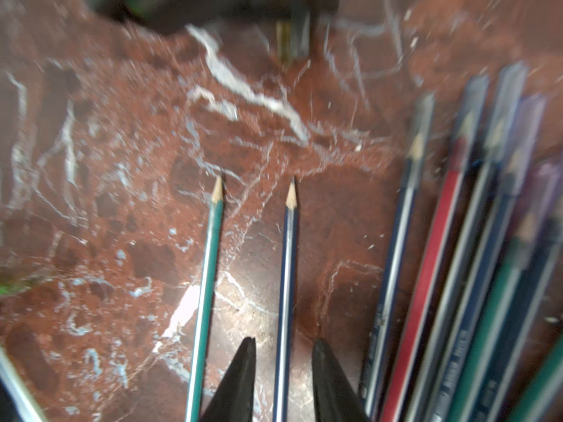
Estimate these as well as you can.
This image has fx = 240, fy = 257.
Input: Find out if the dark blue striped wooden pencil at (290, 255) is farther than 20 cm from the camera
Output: No
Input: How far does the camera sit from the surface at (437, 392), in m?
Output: 0.108 m
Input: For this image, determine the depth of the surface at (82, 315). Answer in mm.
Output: 150 mm
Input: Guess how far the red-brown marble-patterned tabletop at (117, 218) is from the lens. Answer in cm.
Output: 15.2 cm
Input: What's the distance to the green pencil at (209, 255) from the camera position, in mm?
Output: 133 mm
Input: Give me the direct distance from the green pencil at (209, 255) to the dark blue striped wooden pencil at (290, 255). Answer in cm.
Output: 4.5 cm
